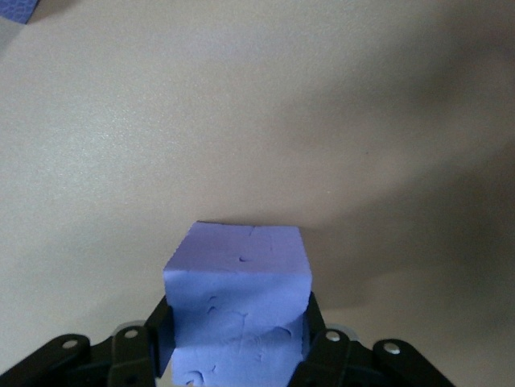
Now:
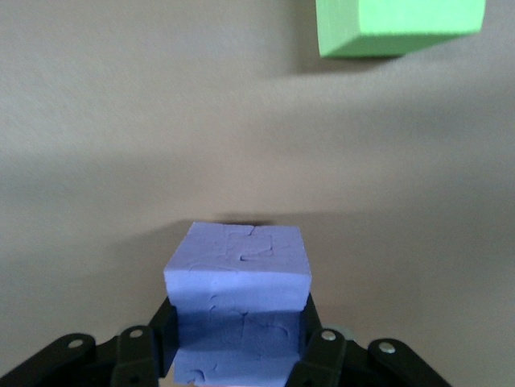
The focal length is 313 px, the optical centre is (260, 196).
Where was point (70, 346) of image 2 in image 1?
on the gripper
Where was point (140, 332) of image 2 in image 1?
on the gripper
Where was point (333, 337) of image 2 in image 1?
on the gripper
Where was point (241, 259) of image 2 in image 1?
moved
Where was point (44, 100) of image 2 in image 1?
out of view
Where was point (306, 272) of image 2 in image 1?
moved
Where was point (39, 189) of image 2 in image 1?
out of view
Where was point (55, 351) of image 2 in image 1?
on the gripper
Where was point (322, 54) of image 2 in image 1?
out of view
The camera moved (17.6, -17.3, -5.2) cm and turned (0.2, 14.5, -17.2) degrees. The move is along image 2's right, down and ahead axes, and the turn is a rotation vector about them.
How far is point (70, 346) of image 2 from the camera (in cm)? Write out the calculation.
Match in image 1: it moves with the camera, so can't triangulate
Depth by eye ≈ 10.3 cm
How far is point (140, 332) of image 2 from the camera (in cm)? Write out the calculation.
Match in image 1: it moves with the camera, so can't triangulate
Depth by eye ≈ 11.4 cm
